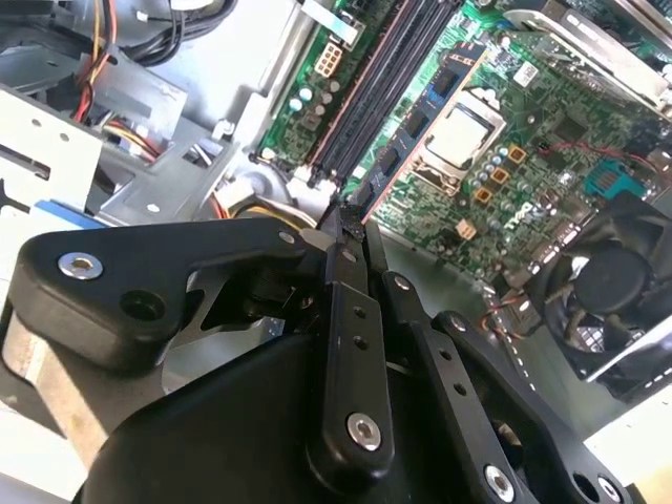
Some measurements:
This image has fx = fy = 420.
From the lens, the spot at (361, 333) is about eighty-six millimetres away.
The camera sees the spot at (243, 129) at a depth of three hundred two millimetres.
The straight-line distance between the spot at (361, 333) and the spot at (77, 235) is fifty-seven millimetres.
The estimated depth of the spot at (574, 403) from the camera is two hundred fifty millimetres.
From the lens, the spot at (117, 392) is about sixty-five millimetres away.
